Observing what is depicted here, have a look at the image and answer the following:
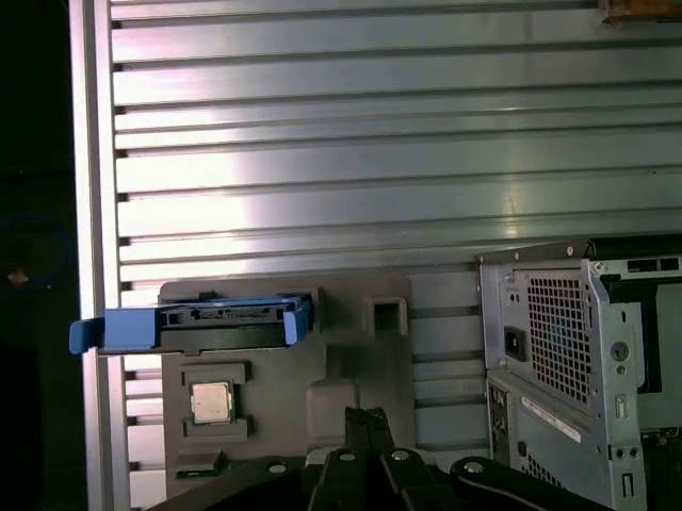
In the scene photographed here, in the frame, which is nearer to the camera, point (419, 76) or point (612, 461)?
point (612, 461)

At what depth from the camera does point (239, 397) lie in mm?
361

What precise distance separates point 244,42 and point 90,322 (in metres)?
0.287

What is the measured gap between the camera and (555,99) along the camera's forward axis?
15.13 inches

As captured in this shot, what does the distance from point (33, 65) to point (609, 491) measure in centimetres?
159.2

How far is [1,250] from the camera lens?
1.183 meters

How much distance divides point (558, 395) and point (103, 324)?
0.278 metres

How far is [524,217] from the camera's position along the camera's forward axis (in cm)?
38.0

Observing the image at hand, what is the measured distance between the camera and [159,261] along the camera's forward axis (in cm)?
37.4

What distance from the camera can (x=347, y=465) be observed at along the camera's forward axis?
10.8cm

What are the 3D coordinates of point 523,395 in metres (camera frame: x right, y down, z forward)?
(0.129, 0.095, 0.295)

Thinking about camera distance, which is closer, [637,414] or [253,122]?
[637,414]

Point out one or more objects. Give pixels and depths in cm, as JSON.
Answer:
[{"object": "processor chip", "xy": [212, 401], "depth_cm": 34.9}, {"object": "disk", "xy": [193, 320], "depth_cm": 21.9}]

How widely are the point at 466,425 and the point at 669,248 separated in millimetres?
229

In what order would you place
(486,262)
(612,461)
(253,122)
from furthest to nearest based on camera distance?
(253,122)
(486,262)
(612,461)

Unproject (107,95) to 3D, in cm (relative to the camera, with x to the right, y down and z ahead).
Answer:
(-21.1, -14.9, 37.6)

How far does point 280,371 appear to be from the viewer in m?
0.363

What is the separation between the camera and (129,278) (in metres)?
0.373
